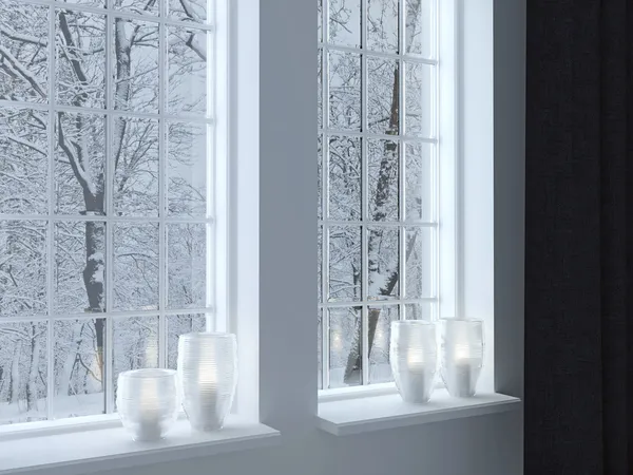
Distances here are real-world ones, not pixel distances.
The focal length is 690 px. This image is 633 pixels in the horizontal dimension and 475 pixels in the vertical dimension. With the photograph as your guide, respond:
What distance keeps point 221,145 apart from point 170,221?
1.02 feet

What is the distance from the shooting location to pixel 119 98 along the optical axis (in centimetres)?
222

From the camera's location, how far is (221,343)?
6.93 ft

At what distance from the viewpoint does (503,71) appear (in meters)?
2.73

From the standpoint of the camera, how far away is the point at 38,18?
2.10 meters

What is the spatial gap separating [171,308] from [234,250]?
282 millimetres

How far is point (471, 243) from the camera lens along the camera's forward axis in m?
2.80

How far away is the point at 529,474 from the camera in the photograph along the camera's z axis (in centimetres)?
258

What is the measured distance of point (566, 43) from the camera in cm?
260

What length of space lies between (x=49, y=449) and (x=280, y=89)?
1274 millimetres

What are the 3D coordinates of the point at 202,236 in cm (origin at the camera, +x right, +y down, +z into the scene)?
(-39, 0, 234)

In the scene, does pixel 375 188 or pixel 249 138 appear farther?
pixel 375 188

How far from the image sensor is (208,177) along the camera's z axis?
2352 mm

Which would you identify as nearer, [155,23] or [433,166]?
[155,23]

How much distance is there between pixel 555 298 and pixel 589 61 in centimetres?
91

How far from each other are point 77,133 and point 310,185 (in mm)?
755

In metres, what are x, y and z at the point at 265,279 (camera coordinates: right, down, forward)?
(-0.16, 0.13, 2.19)

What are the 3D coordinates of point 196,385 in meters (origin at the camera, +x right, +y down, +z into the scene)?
(-0.36, 0.45, 2.08)

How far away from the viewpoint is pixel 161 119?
88.9 inches

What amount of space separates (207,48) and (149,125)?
340mm
